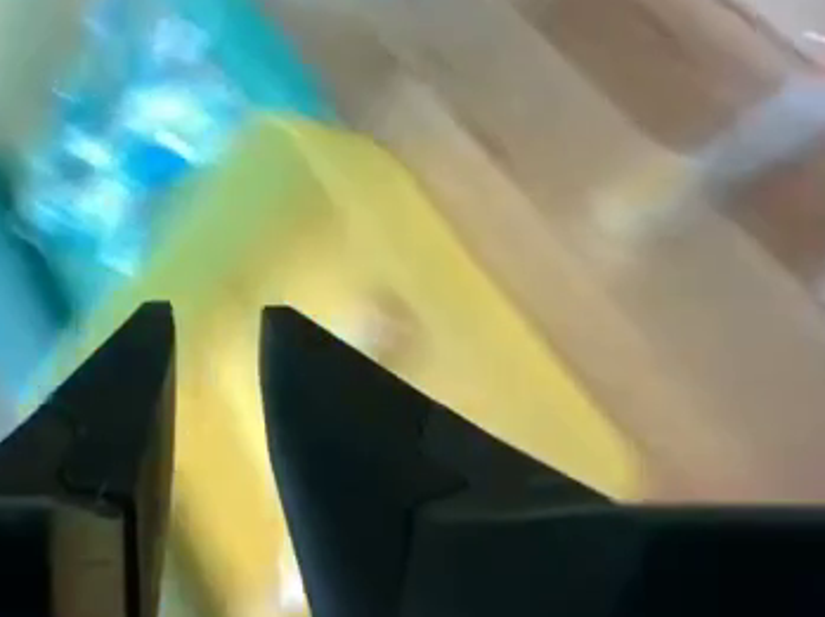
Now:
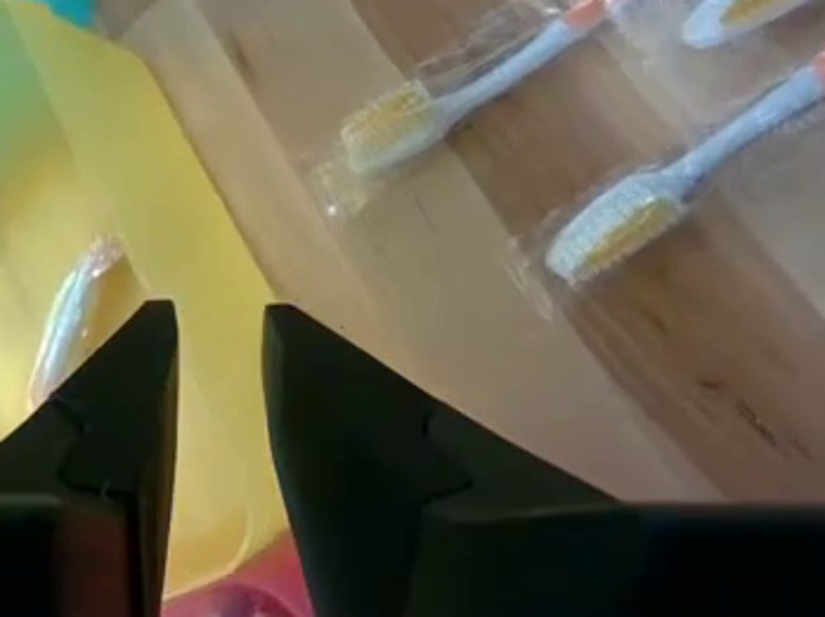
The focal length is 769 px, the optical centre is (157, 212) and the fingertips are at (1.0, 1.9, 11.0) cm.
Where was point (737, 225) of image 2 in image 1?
out of view
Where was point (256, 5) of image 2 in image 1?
[496, 94]
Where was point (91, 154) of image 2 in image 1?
[363, 234]
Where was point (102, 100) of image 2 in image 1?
[374, 194]
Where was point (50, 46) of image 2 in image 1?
[327, 156]
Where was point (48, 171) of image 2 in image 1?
[303, 249]
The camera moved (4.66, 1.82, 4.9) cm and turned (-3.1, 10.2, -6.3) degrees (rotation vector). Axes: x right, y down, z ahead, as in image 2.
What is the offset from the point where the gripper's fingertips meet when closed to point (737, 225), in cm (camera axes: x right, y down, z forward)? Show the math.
In image 1: out of view, so can't triangulate
Estimated depth: about 17.0 cm
Right of the camera: about 13.0 cm
Down from the camera: about 0.3 cm
Offset = (right, down, depth) - fingertips = (13.0, 0.3, 17.0) - (1.0, 1.9, 11.0) = (12.0, -1.6, 6.0) cm
Between the fingers? no
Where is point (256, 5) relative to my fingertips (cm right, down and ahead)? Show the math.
In image 1: (496, 94)
Lens distortion: small
With the camera's turn undone = (496, 94) rotated by (3.1, -10.2, 6.3) degrees = (357, 88)
Parallax in x = 357 - 256 = 101 px
Pixels from centre = 357 - 157 = 200 px
Depth = (focal length * move right - pixels from centre * move ahead) / parallax = (769 * 4.66 - 200 * 4.9) / 101 = (3583.54 - 980) / 101 = 2603.54 / 101 = 25.8 cm
Right of the camera = (x - centre x) * depth / focal length = (256 - 157) * 25.8 / 769 = 3.3 cm
Down from the camera = (y - centre y) * depth / focal length = (5 - 212) * 25.8 / 769 = -6.9 cm
Offset = (right, down, depth) - fingertips = (3.3, -6.9, 25.8) - (1.0, 1.9, 11.0) = (2.3, -8.8, 14.8) cm
Between the fingers? no
